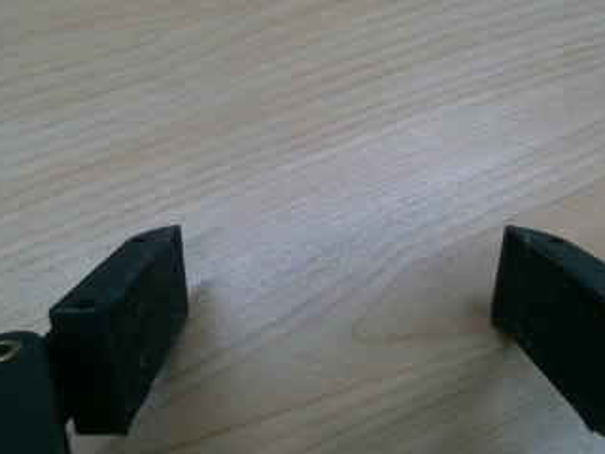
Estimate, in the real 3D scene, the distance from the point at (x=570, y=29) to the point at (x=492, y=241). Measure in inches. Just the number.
4.0
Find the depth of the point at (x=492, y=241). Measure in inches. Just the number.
4.5
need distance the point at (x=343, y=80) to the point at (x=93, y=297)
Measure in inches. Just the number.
4.5
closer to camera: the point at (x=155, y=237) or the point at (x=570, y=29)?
point at (x=155, y=237)
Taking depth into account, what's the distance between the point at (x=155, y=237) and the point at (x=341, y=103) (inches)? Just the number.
3.3
